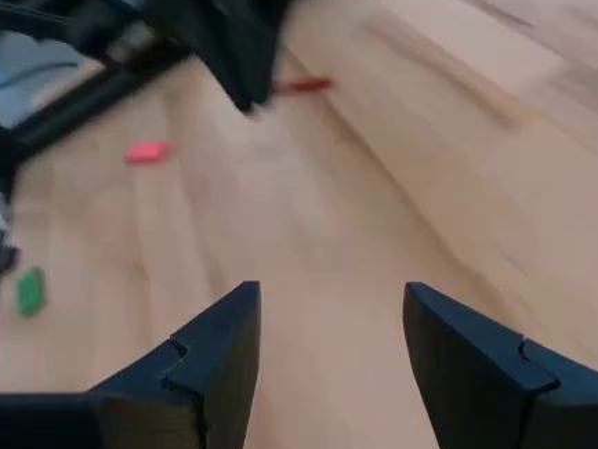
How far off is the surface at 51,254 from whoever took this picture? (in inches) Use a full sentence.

Along the camera's viewing axis, the surface at 51,254 is 15.3 inches out.

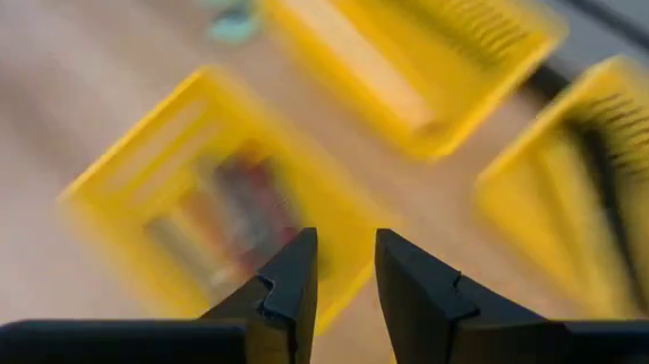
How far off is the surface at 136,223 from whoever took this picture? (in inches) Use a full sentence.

Along the camera's viewing axis, the surface at 136,223 is 9.8 inches out.

